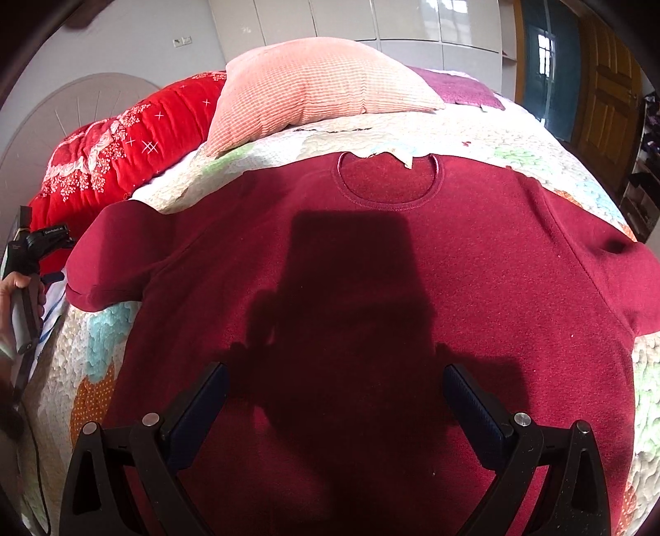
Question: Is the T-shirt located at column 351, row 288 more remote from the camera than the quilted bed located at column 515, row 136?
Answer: no

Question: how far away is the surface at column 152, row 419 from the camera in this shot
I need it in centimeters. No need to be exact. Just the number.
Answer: 6

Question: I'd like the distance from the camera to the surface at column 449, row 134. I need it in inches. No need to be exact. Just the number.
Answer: 11

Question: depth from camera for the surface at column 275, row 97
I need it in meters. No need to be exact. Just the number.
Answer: 0.30

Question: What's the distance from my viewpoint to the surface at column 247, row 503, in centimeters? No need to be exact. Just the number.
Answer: 8

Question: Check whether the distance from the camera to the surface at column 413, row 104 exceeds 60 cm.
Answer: no

